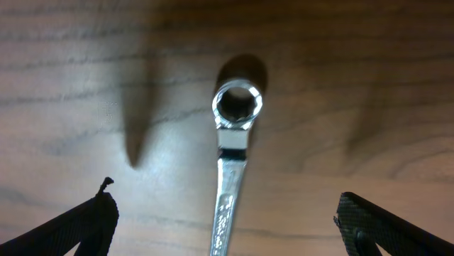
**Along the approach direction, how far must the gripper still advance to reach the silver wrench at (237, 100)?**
About 1.3 cm.

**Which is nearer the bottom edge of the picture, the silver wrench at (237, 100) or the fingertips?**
The fingertips.

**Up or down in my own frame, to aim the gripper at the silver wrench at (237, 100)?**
Up.

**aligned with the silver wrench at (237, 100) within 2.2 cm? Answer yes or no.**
No.

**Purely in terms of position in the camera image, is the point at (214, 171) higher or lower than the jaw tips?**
Higher.

